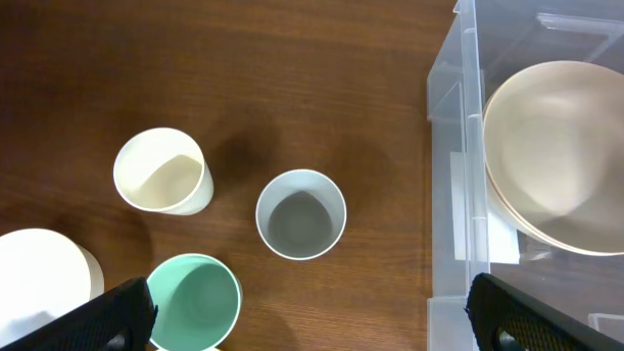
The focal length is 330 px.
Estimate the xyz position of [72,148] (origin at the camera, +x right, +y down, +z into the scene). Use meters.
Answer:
(-0.276, -0.031, 0.380)

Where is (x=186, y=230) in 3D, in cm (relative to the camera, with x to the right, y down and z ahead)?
(-13.5, 5.9, 35.7)

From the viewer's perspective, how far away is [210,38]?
43.0 cm

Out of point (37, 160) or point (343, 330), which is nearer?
point (343, 330)

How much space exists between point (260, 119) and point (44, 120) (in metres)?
0.254

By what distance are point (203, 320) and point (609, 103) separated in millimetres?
493

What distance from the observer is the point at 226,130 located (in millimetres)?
393

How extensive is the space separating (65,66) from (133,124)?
123mm

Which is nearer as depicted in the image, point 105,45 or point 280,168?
point 280,168

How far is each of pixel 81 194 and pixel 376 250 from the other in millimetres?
330

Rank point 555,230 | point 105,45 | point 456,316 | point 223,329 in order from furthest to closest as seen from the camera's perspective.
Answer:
point 105,45
point 555,230
point 456,316
point 223,329

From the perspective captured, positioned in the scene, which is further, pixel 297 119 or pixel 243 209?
pixel 297 119

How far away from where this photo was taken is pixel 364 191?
1.237 ft

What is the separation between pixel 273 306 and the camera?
338mm

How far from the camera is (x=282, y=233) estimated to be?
0.357m

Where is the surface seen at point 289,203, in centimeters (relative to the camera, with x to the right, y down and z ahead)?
(-2.5, 3.1, 36.3)

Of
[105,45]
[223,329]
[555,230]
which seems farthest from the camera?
[105,45]

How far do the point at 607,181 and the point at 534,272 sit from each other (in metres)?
0.138

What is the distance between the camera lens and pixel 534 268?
0.356 m

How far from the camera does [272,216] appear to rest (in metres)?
0.357

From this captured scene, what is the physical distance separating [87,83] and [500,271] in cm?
52.9

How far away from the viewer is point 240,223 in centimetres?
36.1

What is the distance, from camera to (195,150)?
0.304m
